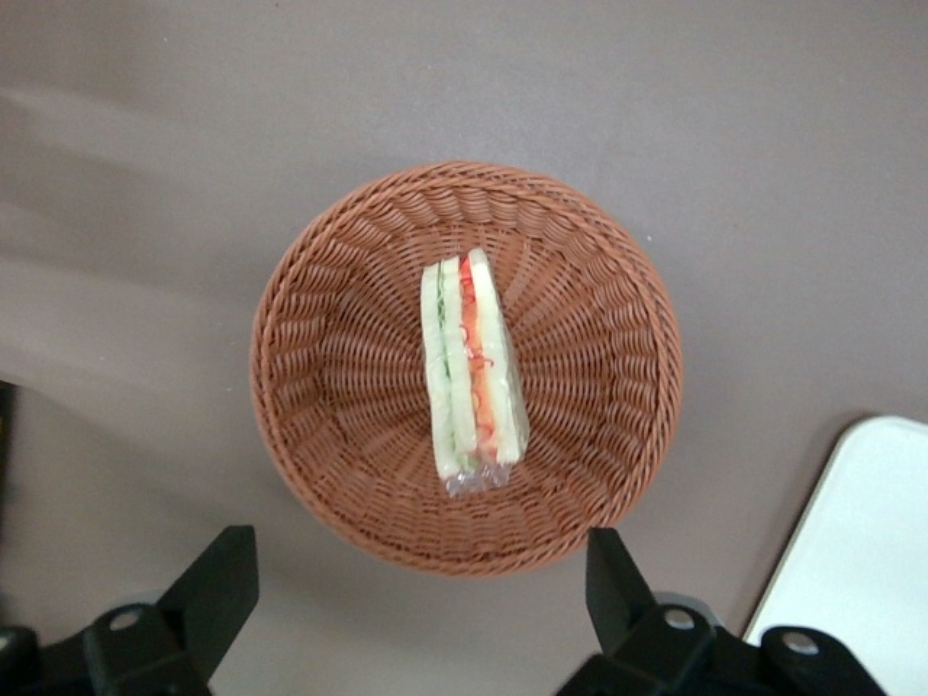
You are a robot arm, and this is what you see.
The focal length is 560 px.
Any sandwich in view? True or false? true
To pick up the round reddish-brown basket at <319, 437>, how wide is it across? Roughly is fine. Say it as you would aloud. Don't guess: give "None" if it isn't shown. eleven inches
